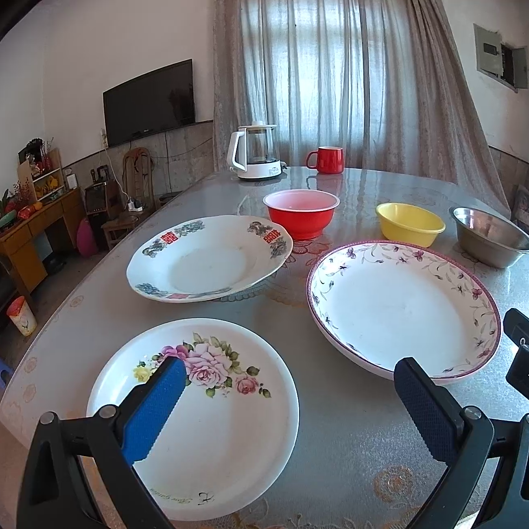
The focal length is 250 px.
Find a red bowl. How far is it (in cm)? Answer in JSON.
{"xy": [301, 212], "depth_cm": 31.5}
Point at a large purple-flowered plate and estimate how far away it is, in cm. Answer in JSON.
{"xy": [401, 309], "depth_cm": 23.3}
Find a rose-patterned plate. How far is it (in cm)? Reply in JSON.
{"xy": [210, 423], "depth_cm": 14.6}
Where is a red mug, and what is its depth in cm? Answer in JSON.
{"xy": [328, 158], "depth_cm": 70.7}
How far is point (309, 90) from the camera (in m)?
1.41
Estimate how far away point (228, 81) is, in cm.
139.5
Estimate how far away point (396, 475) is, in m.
0.11
